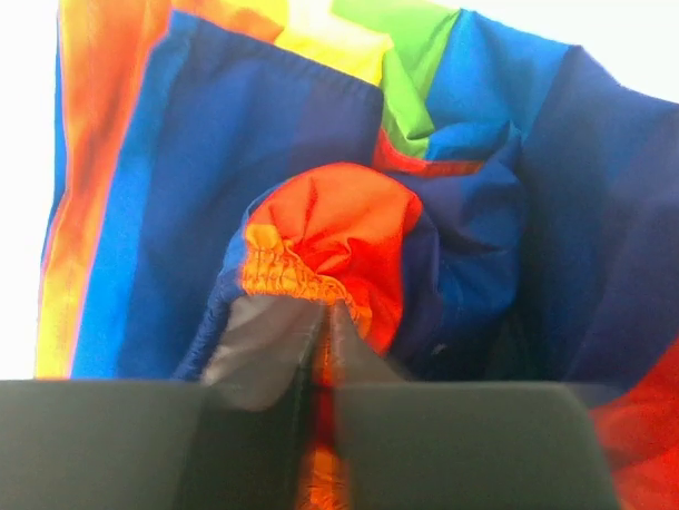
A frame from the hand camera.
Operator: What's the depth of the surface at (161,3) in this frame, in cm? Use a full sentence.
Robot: The range from the camera to the surface at (161,3) is 16.6 cm.
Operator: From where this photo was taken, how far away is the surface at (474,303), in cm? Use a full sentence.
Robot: The estimated depth of the surface at (474,303) from the camera is 18.3 cm.
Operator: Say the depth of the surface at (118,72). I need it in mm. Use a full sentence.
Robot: Seen from the camera, the surface at (118,72) lies at a depth of 168 mm.
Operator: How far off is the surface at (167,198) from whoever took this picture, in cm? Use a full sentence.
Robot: The estimated depth of the surface at (167,198) from the camera is 18.7 cm.
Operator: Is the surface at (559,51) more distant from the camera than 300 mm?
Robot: Nope.
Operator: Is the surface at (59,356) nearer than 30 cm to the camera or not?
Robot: Yep.
